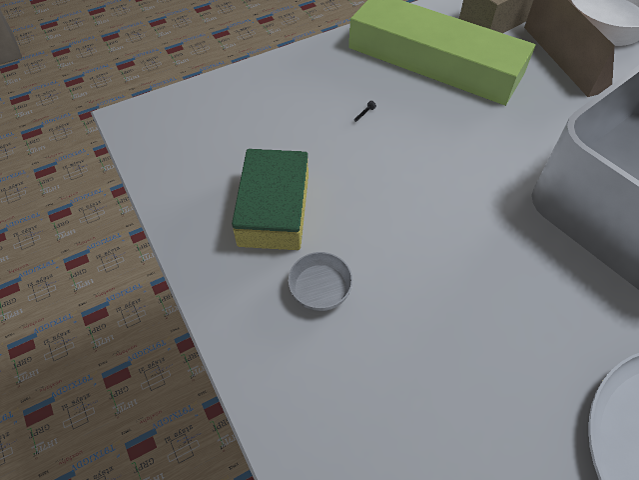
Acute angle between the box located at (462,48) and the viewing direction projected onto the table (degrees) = 59
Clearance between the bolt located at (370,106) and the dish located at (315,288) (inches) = 6.8
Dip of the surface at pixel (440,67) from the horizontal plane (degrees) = 90
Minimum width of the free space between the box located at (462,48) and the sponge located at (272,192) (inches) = 7.5
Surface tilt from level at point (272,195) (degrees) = 0
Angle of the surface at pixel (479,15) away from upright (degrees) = 0
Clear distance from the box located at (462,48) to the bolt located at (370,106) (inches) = 2.9
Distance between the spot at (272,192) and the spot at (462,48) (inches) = 10.7
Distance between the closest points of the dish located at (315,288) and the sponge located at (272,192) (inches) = 0.6
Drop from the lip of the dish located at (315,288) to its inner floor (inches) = 0.5
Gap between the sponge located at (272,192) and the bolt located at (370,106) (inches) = 3.4
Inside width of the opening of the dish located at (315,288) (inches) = 2.0
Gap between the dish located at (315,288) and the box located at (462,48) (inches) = 10.4
